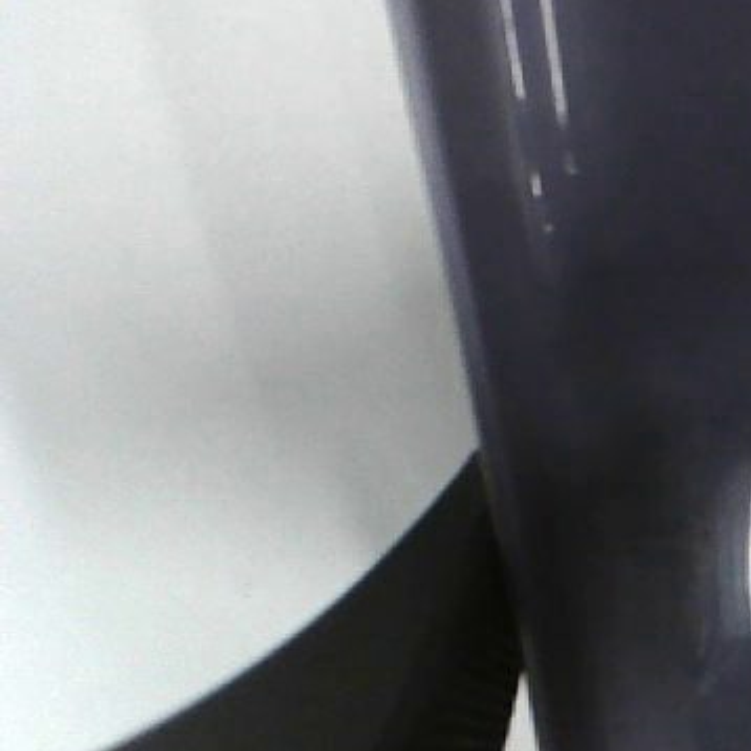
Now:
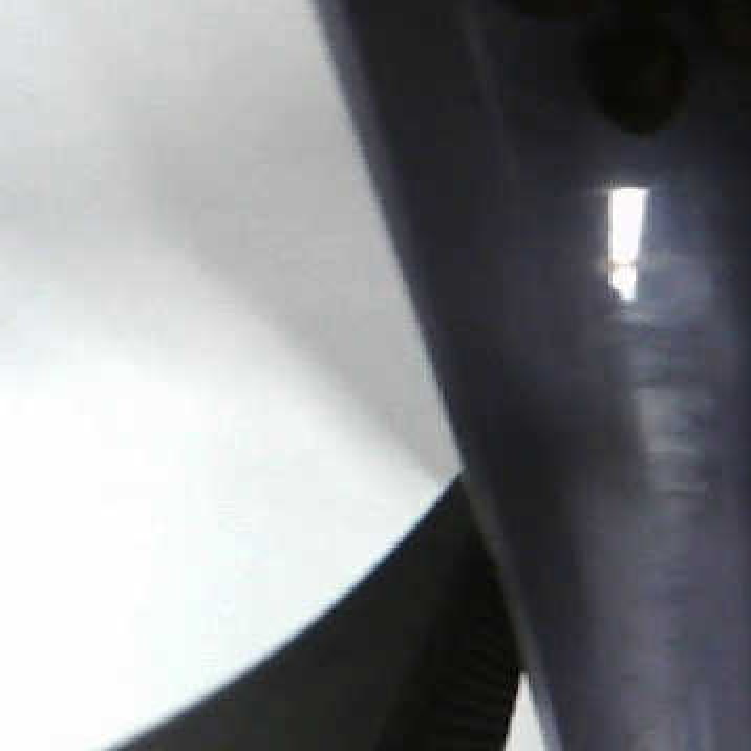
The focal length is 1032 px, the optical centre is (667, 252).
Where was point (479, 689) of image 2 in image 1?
on the gripper
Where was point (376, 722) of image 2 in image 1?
on the gripper
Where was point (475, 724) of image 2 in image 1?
on the gripper
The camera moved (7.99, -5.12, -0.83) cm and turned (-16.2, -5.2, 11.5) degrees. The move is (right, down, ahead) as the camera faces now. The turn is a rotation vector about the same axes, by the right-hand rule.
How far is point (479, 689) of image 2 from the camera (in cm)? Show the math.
Match in image 1: it moves with the camera, so can't triangulate
Estimated depth ~ 9.3 cm
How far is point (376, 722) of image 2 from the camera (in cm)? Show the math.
Match in image 1: it moves with the camera, so can't triangulate
Estimated depth ~ 6.7 cm
